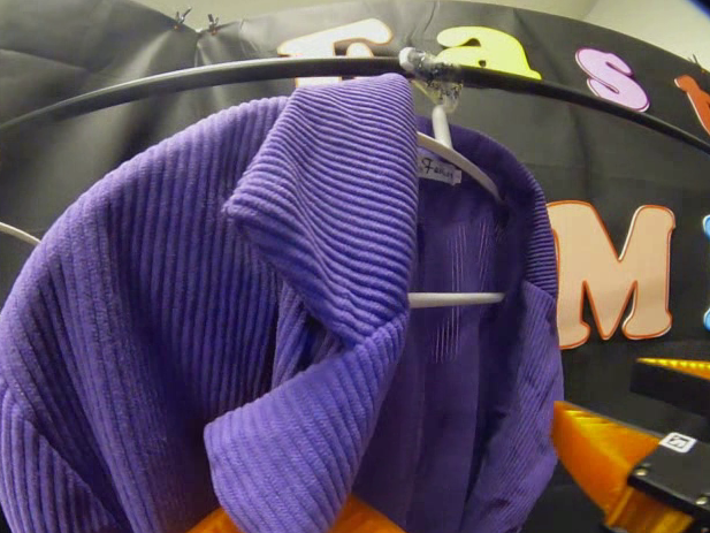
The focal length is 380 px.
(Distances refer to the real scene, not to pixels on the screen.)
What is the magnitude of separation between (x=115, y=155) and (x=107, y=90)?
46.1 cm

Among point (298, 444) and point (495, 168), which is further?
point (495, 168)

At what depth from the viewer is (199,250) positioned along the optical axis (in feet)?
0.32

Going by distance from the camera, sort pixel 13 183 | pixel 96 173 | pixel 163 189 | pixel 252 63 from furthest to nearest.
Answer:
1. pixel 96 173
2. pixel 13 183
3. pixel 252 63
4. pixel 163 189

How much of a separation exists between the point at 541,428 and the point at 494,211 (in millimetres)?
174

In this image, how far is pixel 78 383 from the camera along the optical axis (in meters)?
0.08

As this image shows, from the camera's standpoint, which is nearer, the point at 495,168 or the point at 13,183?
the point at 495,168

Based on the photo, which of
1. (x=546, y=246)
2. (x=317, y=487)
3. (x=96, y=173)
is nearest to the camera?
(x=317, y=487)

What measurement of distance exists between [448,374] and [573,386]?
0.50m

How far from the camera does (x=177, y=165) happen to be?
96 millimetres

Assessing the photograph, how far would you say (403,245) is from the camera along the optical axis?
0.332 feet

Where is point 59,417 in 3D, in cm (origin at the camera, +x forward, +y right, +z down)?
(7.1, -8.4, 4.8)

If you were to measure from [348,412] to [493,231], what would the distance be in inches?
8.16

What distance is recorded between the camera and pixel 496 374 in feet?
0.81

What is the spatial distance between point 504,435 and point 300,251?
22.8 centimetres

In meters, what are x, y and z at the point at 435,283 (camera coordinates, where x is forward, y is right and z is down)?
(0.223, 0.050, 0.011)

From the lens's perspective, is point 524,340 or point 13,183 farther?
point 13,183

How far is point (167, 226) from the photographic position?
9.5 cm

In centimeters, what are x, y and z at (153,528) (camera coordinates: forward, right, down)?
(7.2, -5.8, 9.0)

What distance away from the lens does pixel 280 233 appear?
8.4cm

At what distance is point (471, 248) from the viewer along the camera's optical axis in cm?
24.3

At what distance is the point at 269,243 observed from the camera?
85 millimetres

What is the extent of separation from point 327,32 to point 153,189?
86.8 cm
